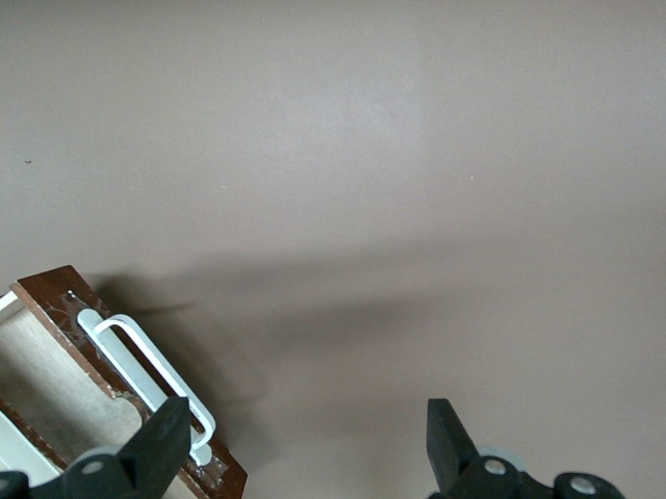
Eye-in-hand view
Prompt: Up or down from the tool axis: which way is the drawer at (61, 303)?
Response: down

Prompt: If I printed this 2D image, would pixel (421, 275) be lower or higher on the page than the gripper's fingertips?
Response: higher

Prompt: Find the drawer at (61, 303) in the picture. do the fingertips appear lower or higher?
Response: lower

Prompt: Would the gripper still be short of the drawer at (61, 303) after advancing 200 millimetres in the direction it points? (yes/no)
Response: yes

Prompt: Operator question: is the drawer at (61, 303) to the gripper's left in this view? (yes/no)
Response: yes

